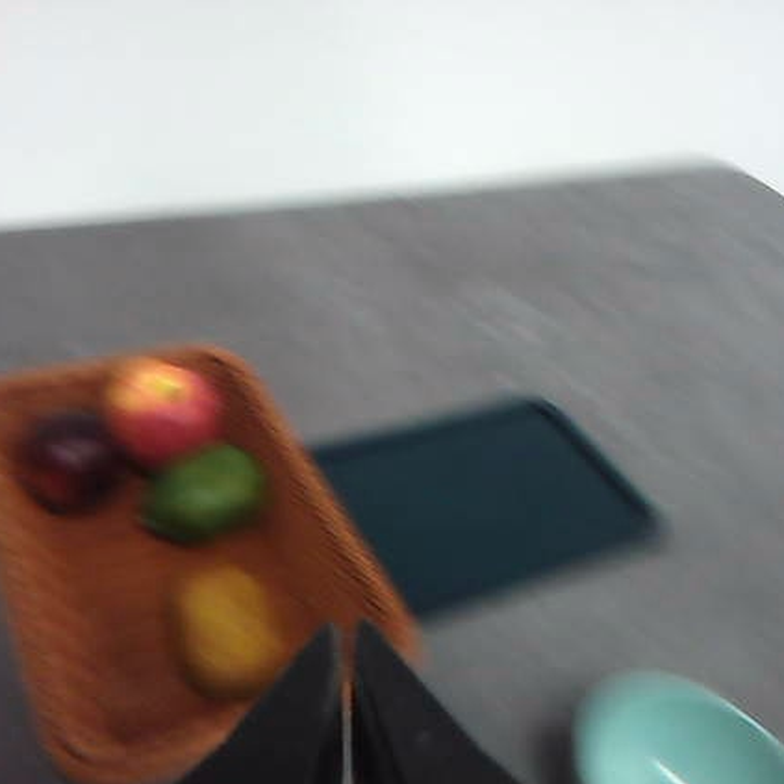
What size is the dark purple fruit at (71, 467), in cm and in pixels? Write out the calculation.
Real size ≈ 6.2 cm
Endpoints: (41, 419), (94, 504)
Apparent size = √((94 − 41)² + (504 − 419)²) = 100 px
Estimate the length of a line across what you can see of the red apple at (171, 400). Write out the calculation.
Real size ≈ 7.1 cm
Endpoints: (111, 431), (209, 382)
Apparent size = √((209 − 111)² + (431 − 382)²) = 110 px
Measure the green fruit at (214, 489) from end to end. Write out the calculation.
Real size ≈ 8.0 cm
Endpoints: (143, 523), (261, 468)
Apparent size = √((261 − 143)² + (523 − 468)²) = 130 px
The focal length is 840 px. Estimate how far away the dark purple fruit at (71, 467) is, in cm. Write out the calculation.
Depth = focal length × real size ÷ apparent size = 840 × 6.2 ÷ 100 = 52.1 cm
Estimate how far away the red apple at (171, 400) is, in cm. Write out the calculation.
Depth = focal length × real size ÷ apparent size = 840 × 7.1 ÷ 110 = 54.2 cm
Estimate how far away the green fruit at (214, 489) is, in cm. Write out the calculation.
Depth = focal length × real size ÷ apparent size = 840 × 8.0 ÷ 130 = 51.7 cm
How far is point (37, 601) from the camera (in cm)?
44.3
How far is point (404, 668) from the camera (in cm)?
10.6
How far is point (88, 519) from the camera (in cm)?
54.7
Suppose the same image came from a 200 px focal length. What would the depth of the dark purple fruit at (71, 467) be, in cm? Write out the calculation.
Depth = focal length × real size ÷ apparent size = 200 × 6.2 ÷ 100 = 12.4 cm
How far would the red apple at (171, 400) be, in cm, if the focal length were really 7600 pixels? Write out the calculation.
Depth = focal length × real size ÷ apparent size = 7600 × 7.1 ÷ 110 = 490.5 cm
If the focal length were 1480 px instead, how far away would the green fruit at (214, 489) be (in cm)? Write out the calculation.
Depth = focal length × real size ÷ apparent size = 1480 × 8.0 ÷ 130 = 91.1 cm
